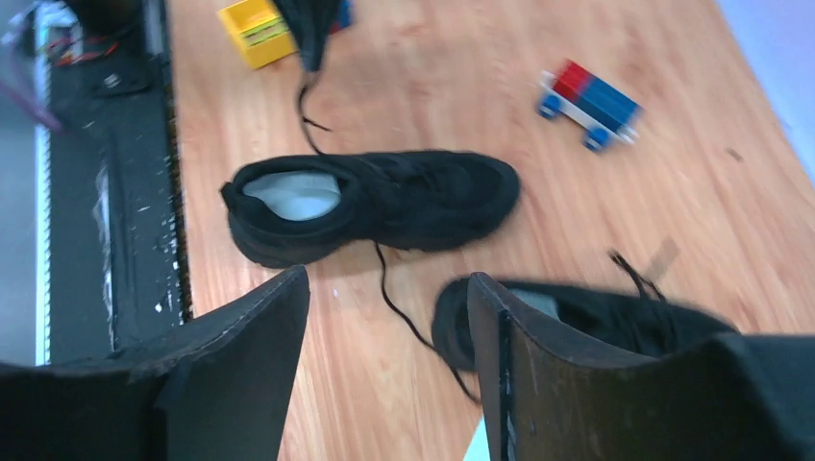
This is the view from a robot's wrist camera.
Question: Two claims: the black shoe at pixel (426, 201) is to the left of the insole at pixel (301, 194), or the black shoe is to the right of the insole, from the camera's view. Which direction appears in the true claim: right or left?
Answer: right

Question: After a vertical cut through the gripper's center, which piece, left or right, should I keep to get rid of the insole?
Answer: right

